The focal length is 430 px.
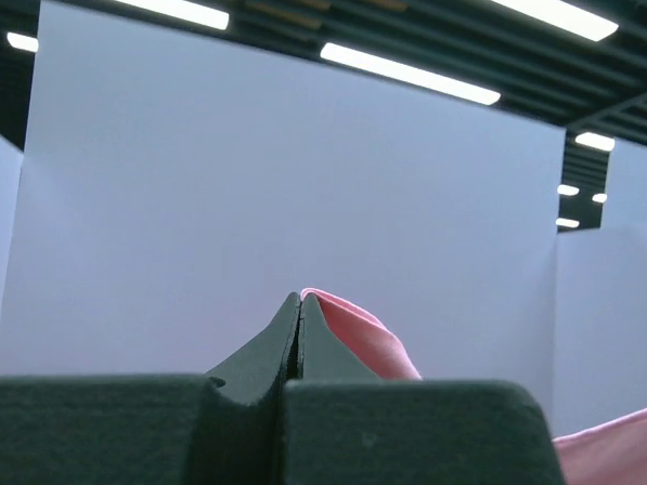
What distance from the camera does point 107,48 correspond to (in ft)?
2.600

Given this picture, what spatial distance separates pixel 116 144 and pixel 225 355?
17.75 inches

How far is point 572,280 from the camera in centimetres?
107.8

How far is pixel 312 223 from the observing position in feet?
2.966

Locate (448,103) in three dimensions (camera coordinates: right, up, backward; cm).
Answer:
(30.5, 34.1, -104.4)

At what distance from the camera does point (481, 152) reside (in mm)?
1064

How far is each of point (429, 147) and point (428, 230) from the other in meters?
0.197

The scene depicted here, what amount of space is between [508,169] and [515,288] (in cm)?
30.4

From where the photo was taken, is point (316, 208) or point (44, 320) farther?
point (316, 208)

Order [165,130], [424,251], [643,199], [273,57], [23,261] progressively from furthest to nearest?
[643,199], [424,251], [273,57], [165,130], [23,261]

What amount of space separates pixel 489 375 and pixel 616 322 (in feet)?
1.031

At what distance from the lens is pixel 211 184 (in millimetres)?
841

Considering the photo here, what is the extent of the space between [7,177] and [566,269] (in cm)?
123.4

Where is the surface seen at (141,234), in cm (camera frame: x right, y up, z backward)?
(-34.2, 1.5, -79.1)

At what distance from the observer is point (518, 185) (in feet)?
3.594

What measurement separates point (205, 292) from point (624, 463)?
26.61 inches

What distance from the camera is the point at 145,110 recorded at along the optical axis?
0.809 meters

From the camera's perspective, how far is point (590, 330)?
1.026 meters

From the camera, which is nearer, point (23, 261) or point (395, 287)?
point (23, 261)

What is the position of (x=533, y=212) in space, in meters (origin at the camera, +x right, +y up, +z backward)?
(0.549, 0.078, -1.108)

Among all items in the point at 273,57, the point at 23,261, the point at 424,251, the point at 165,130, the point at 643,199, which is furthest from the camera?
the point at 643,199

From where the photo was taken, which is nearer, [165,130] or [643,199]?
[165,130]

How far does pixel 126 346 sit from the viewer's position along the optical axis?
2.507ft
